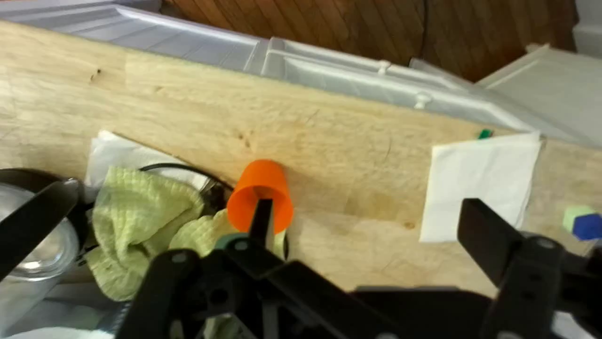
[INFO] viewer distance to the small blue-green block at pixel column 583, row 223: 52.9 cm
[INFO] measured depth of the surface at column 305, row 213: 51.2 cm
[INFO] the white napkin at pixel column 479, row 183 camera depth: 50.5 cm
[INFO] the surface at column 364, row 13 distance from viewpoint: 117.5 cm
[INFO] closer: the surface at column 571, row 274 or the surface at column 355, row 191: the surface at column 571, row 274
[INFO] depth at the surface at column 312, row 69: 55.3 cm
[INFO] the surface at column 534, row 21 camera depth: 122.3 cm
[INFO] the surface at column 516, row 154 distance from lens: 48.7 cm
